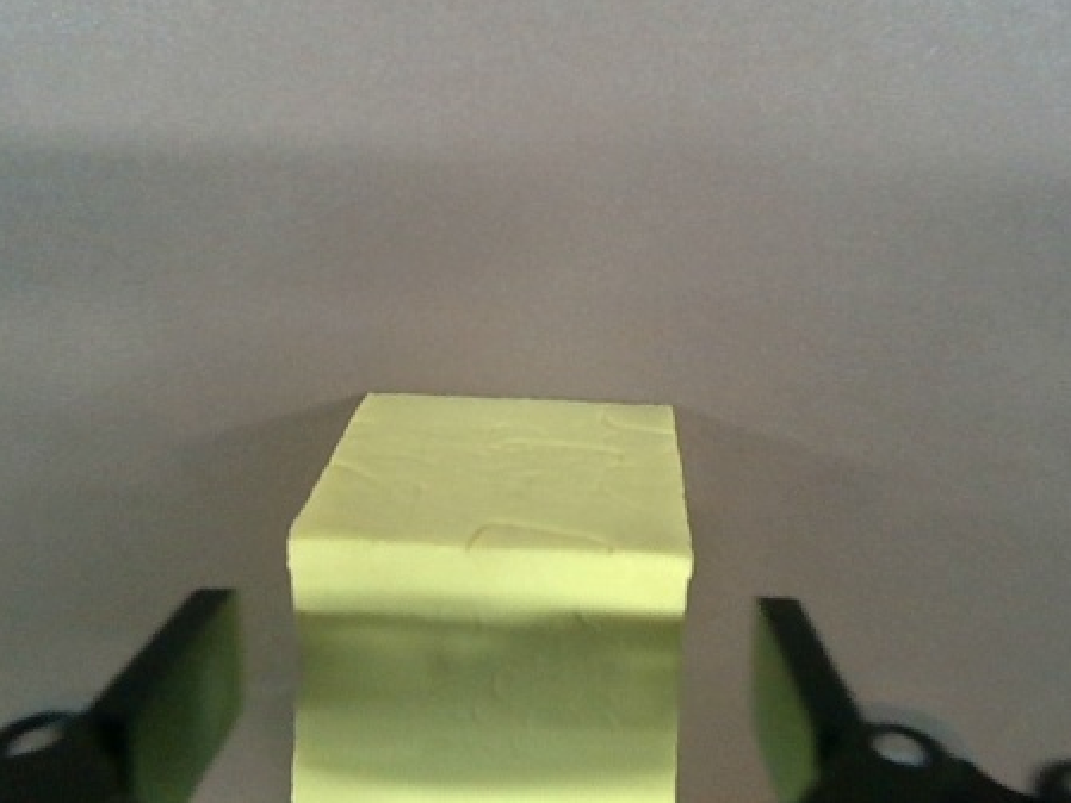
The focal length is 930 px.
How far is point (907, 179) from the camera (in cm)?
17.7
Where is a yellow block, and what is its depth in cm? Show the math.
Pixel: (492, 546)
Opposite edges: (297, 617), (678, 636)
Span in the image = sqrt((678 - 297)^2 + (636 - 617)^2) = 381 px
Real span ≈ 5.7 cm
Distance from the camera = focal length * real span / span in the image = 930 * 5.7 / 381 = 13.9 cm
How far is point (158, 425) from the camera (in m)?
0.195
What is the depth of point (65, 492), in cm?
20.0
